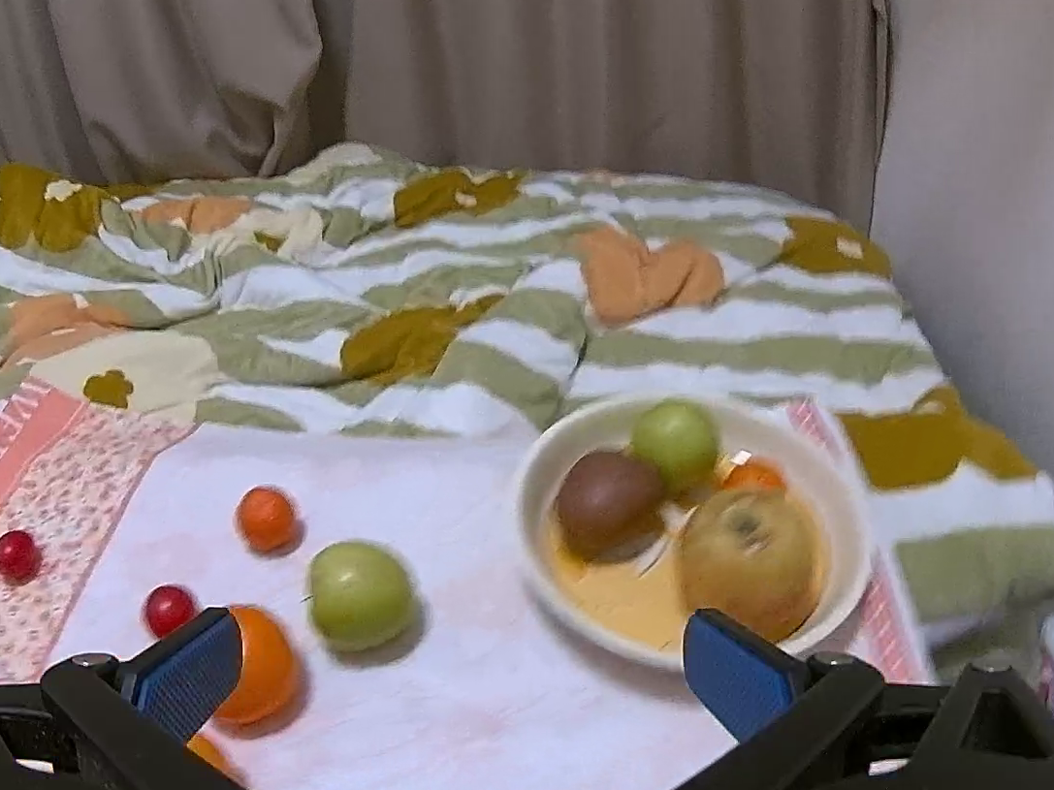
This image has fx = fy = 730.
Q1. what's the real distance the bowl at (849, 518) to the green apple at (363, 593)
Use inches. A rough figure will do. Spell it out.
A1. eleven inches

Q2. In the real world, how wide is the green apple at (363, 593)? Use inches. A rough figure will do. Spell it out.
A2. two inches

